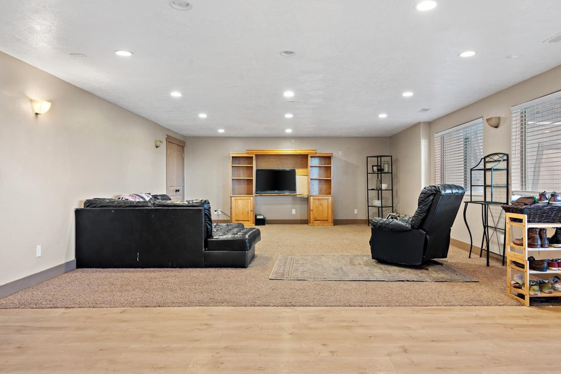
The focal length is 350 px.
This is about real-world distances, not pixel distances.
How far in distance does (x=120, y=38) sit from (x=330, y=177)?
6.87 meters

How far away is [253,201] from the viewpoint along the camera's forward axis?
9.05 m

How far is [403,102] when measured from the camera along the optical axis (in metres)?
5.54

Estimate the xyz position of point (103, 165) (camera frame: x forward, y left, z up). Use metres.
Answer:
(5.29, 2.68, 0.32)

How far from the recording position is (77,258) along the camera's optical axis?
4650 millimetres

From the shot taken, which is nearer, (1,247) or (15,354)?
(15,354)

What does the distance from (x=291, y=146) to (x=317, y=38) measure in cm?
640

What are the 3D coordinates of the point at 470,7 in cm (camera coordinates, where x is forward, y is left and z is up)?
(254, -143, 134)

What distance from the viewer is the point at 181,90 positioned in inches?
191

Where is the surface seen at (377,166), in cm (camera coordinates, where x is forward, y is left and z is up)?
(919, -260, 56)

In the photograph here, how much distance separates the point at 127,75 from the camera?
4.18 m

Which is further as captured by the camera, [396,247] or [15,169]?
[396,247]

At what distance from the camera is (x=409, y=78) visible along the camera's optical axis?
430cm

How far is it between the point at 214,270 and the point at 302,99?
2.86 m

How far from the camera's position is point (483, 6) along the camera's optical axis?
2.52 meters

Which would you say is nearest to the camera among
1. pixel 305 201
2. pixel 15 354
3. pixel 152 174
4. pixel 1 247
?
pixel 15 354

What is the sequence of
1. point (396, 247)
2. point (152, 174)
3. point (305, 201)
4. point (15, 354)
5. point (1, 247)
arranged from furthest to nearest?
point (305, 201), point (152, 174), point (396, 247), point (1, 247), point (15, 354)

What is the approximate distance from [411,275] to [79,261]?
427cm

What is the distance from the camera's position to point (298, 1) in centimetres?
246

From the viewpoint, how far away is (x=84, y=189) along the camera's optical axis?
190 inches

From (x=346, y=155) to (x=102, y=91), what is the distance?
21.0 ft

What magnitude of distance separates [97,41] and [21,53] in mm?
971

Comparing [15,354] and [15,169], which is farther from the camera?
[15,169]
